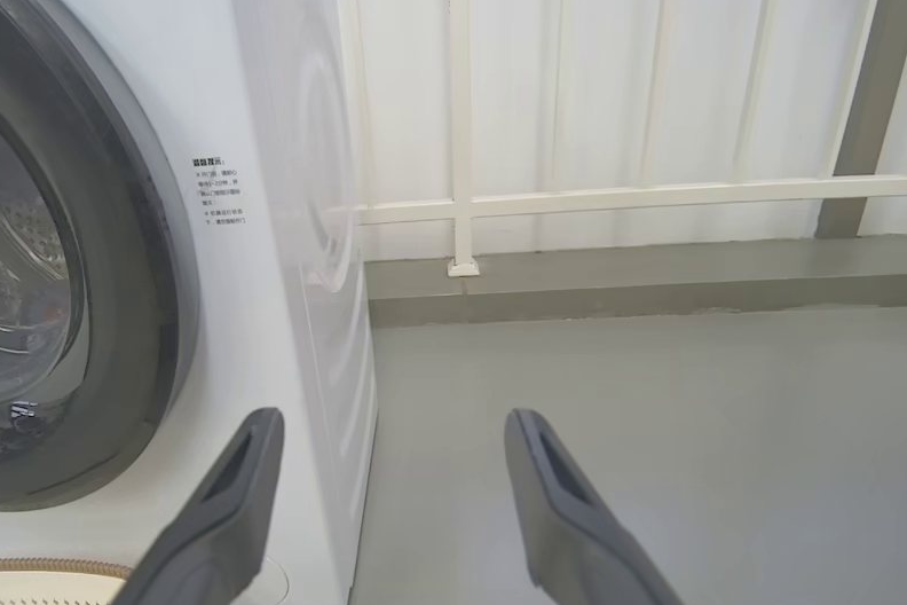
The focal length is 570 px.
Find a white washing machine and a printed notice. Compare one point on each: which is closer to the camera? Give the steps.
White washing machine: pixel (2, 258), depth ~ 45.4 cm
Printed notice: pixel (221, 195), depth ~ 38.6 cm
Depths: 38.6 < 45.4
Answer: printed notice
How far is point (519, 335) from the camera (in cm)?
116.9
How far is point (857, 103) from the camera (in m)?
1.140
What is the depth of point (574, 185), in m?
1.225
